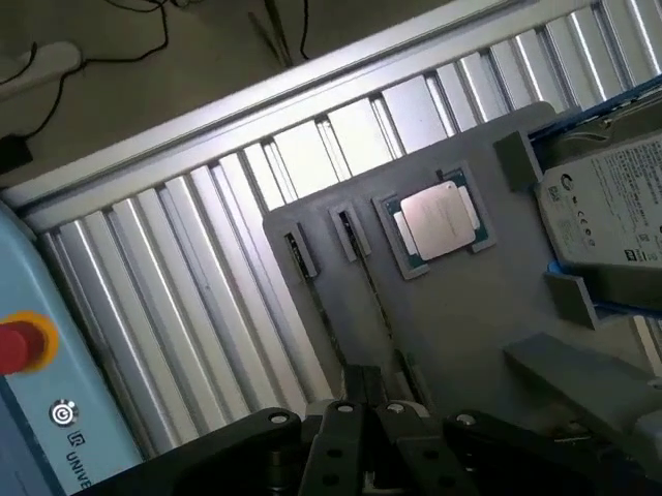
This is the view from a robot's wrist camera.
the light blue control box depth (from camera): 24.8 centimeters
